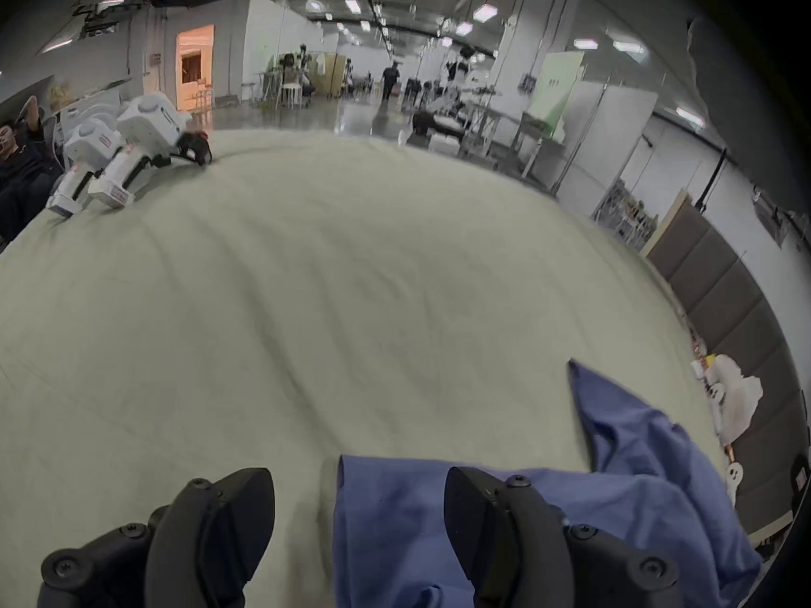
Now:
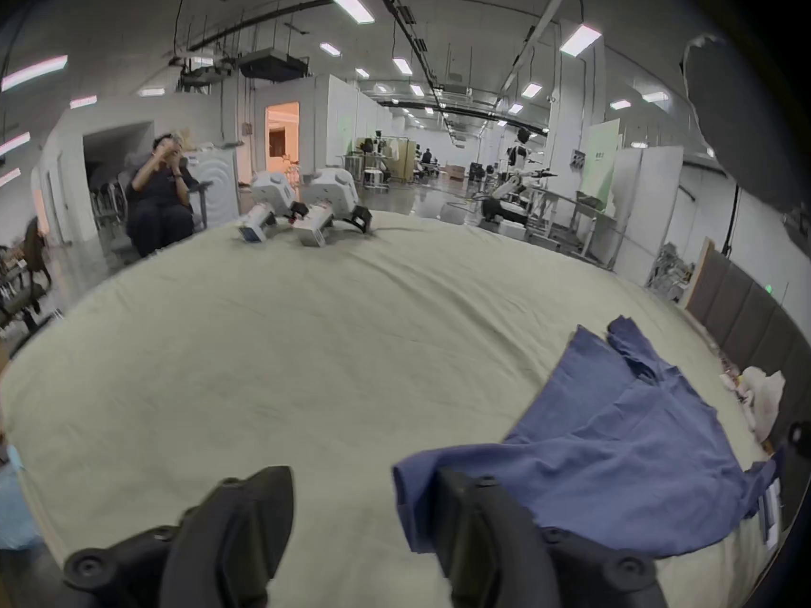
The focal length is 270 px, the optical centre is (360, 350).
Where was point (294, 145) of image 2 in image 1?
[208, 68]
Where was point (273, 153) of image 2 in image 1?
[186, 79]
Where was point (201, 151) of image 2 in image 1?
[83, 99]
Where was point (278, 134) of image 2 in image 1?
[193, 58]
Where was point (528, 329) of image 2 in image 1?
[408, 297]
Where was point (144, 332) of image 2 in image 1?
out of view
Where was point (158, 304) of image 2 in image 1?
out of view
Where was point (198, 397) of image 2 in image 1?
out of view
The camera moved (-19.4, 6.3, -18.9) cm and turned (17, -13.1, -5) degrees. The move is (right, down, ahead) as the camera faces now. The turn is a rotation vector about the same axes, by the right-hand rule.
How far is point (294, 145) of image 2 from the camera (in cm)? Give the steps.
Same point in image 1: (208, 68)
Lens distortion: too large to triangulate
Depth by eye ≈ 539.1 cm
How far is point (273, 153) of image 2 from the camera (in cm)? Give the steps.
Same point in image 1: (186, 79)
Lens distortion: too large to triangulate
Depth by eye ≈ 562.4 cm
